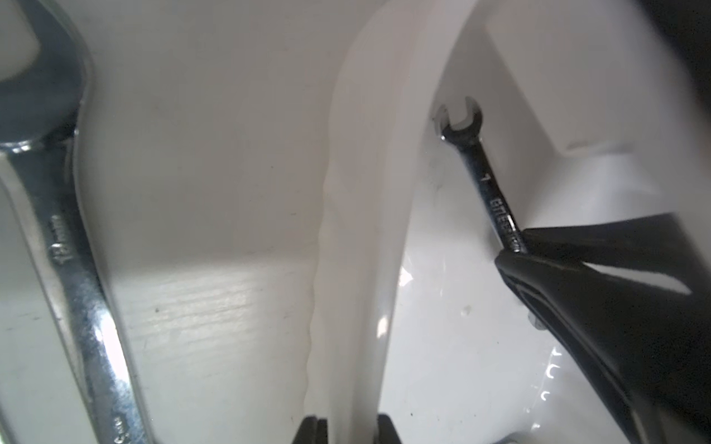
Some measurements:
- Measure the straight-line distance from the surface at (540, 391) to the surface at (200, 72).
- 199 millimetres.
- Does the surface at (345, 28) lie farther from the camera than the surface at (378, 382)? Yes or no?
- Yes.
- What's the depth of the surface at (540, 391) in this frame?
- 189 millimetres.
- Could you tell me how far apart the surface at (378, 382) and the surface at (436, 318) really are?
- 74 millimetres.
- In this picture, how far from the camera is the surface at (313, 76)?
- 110 millimetres.
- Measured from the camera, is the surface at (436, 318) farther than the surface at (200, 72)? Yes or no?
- Yes.
